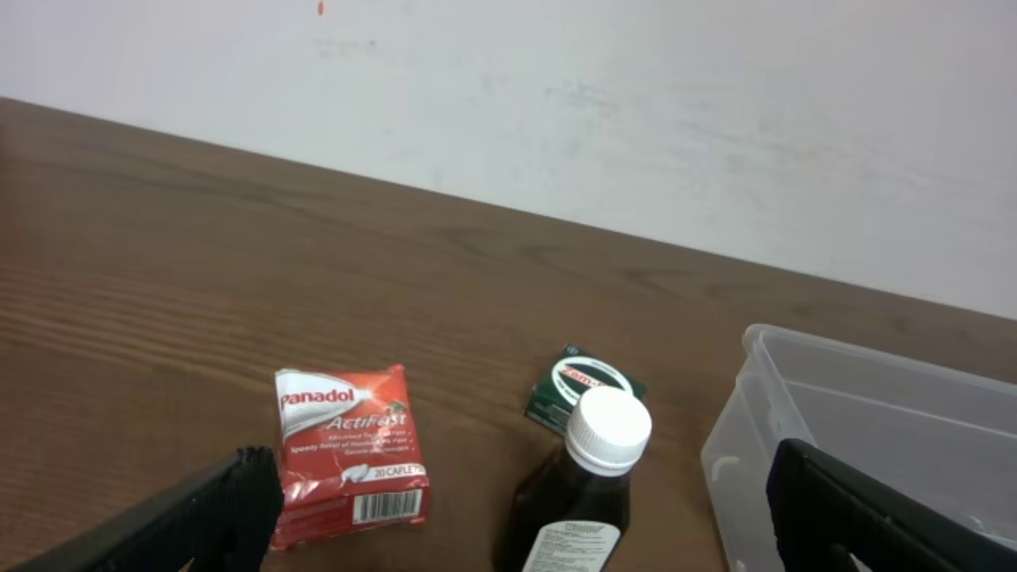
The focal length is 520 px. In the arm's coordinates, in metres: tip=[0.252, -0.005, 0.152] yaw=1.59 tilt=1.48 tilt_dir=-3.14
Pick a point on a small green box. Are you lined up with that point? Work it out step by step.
Small green box: at (580, 372)
Going straight down, the gripper lands: below the picture
Gap right in the picture ≈ 0.080 m
Gap up in the picture ≈ 0.205 m
Picture right, in the arm's axes = (cos(yaw), sin(yaw)) = (cos(1.59), sin(1.59)) = (-0.019, 1.000)
Picture up, in the arm's axes = (-sin(yaw), cos(yaw)) = (-1.000, -0.019)
Move = gap right · picture right + gap up · picture up = 0.080 · (-0.019, 1.000) + 0.205 · (-1.000, -0.019) = (-0.207, 0.076) m
Target = tip + move = (0.252, -0.005) + (-0.207, 0.076) = (0.045, 0.071) m
Length of the move = √((-0.207)² + 0.076²) = 0.221 m
Lined up (within 0.02 m)? 0.221 ≥ 0.02, so no
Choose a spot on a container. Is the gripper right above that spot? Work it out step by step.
Container: at (912, 420)
Going straight down, the gripper lands: below the picture
Gap right in the picture ≈ 0.284 m
Gap up in the picture ≈ 0.172 m
Picture right, in the arm's axes = (cos(yaw), sin(yaw)) = (cos(1.59), sin(1.59)) = (-0.019, 1.000)
Picture up, in the arm's axes = (-sin(yaw), cos(yaw)) = (-1.000, -0.019)
Move = gap right · picture right + gap up · picture up = 0.284 · (-0.019, 1.000) + 0.172 · (-1.000, -0.019) = (-0.177, 0.281) m
Target = tip + move = (0.252, -0.005) + (-0.177, 0.281) = (0.075, 0.276) m
Length of the move = √((-0.177)² + 0.281²) = 0.332 m
Lined up (within 0.02 m)? 0.332 ≥ 0.02, so no
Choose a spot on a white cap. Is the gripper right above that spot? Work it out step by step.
White cap: at (609, 421)
Going straight down, the gripper lands: below the picture
Gap right in the picture ≈ 0.051 m
Gap up in the picture ≈ 0.076 m
Picture right, in the arm's axes = (cos(yaw), sin(yaw)) = (cos(1.59), sin(1.59)) = (-0.019, 1.000)
Picture up, in the arm's axes = (-sin(yaw), cos(yaw)) = (-1.000, -0.019)
Move = gap right · picture right + gap up · picture up = 0.051 · (-0.019, 1.000) + 0.076 · (-1.000, -0.019) = (-0.077, 0.050) m
Target = tip + move = (0.252, -0.005) + (-0.077, 0.050) = (0.175, 0.045) m
Length of the move = √((-0.077)² + 0.050²) = 0.092 m
Lined up (within 0.02 m)? 0.092 ≥ 0.02, so no
